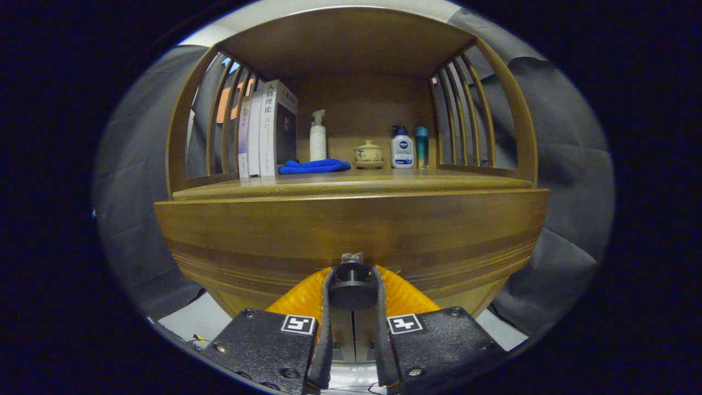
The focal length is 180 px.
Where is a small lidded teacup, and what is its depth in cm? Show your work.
Location: (368, 153)
Endpoints: (354, 154), (383, 154)
Size in pixels = 383 − 354 = 29 px
Real size ≈ 7.0 cm
Depth = focal length × real size / size in pixels = 180 × 7.0 / 29 = 43.4 cm
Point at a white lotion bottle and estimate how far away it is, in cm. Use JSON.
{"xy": [401, 147], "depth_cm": 44.6}
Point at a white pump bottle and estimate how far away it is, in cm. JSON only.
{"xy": [317, 137], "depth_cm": 42.9}
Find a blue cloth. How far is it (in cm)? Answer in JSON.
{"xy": [313, 165], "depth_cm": 35.8}
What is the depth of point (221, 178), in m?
0.273
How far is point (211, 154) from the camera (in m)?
0.235
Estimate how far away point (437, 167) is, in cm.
48.0
